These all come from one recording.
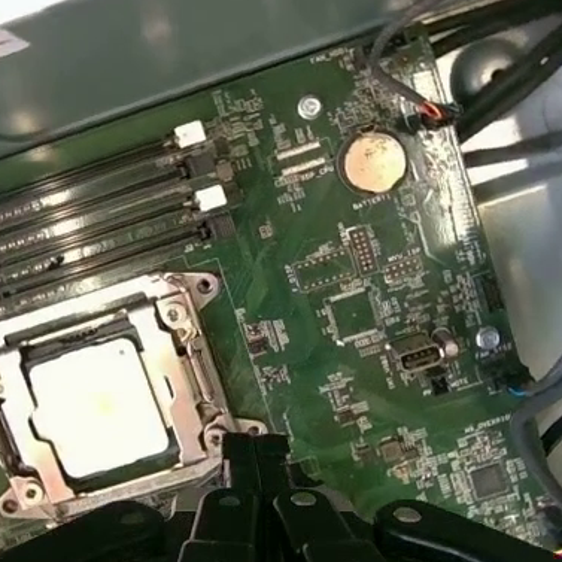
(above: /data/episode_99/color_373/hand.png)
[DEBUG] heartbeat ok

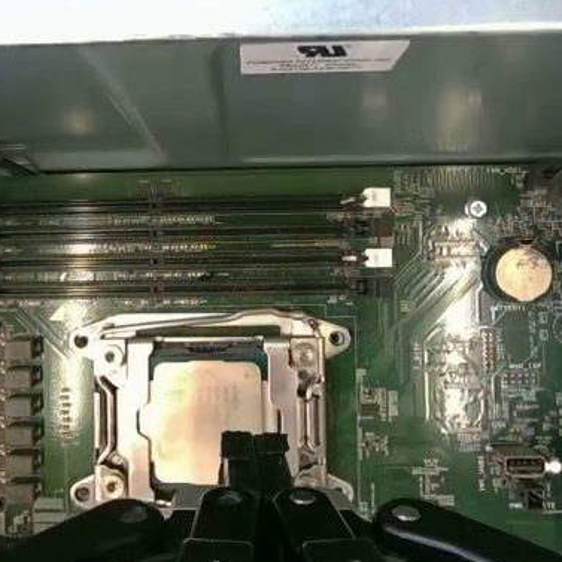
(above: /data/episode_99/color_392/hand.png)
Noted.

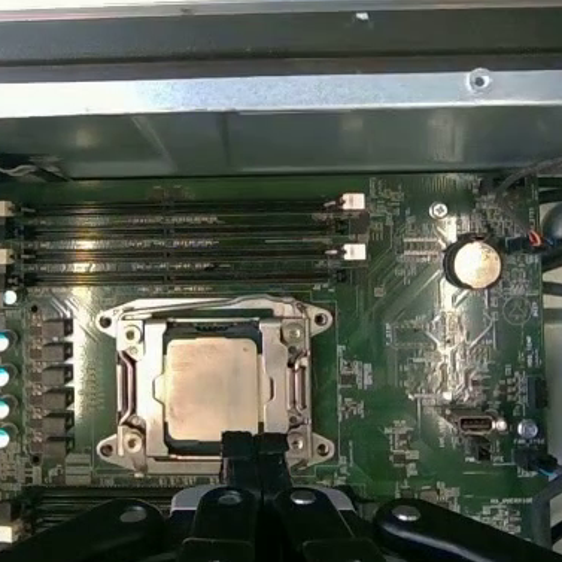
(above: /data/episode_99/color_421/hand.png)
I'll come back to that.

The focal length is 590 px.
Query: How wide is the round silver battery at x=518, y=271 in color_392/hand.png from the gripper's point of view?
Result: 2.4 centimetres
